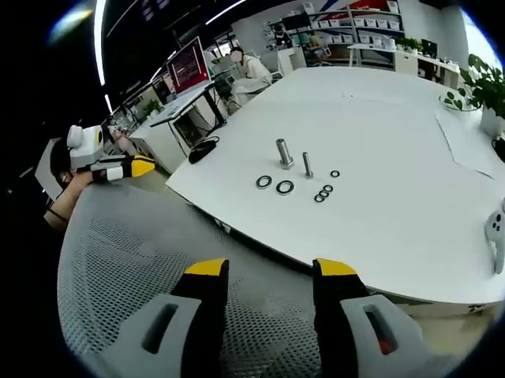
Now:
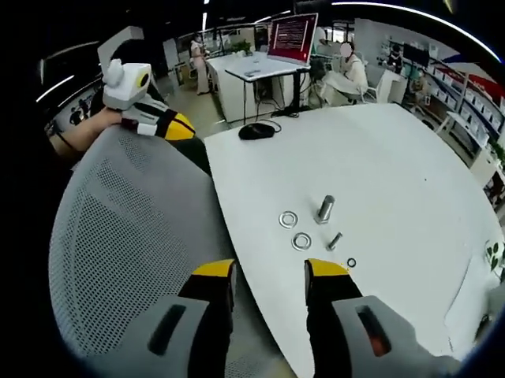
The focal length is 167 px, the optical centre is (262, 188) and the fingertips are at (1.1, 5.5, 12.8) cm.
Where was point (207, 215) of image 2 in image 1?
[195, 224]
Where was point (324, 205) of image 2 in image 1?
[281, 151]
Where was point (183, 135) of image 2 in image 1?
[146, 167]
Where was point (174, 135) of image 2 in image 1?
[139, 171]
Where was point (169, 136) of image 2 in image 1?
[135, 173]
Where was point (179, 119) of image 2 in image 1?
[138, 157]
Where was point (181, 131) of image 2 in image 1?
[143, 165]
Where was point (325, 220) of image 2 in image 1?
[291, 163]
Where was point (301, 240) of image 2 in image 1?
[284, 187]
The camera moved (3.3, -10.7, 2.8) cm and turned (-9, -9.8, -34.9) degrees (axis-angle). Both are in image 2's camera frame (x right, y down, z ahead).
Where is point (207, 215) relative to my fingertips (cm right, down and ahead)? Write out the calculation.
Same point in image 1: (195, 224)
Lens distortion: small
With the camera's turn undone = (195, 224) rotated by (9, 9.8, 34.9) degrees = (225, 164)
Parallax in y = 164 - 215 = -51 px
Pixels from centre = 164 - 188 = -24 px
Depth = (focal length · move down - pixels from centre · move ahead) / parallax = (167 · (-10.7) - (-24) · 2.8) / (-51) = (-1786.9 - (-67.2)) / (-51) = -1719.7 / (-51) = 33.7 cm
Right of the camera ≈ -11.7 cm
Down from the camera ≈ 5.7 cm
Offset = (right, down, depth) - fingertips = (-11.7, 5.7, 33.7) - (1.1, 5.5, 12.8) = (-12.8, 0.2, 20.9) cm
Between the fingers? no
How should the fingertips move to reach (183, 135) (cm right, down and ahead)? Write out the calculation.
Same point in image 1: (146, 167)
Lens distortion: too large to triangulate
Estimated depth ≈ 25.3 cm
Right of the camera ≈ -13.5 cm
Down from the camera ≈ -9.2 cm
Offset = (right, down, depth) - fingertips = (-13.5, -9.2, 25.3) - (1.1, 5.5, 12.8) = (-14.6, -14.7, 12.5) cm
Between the fingers? no
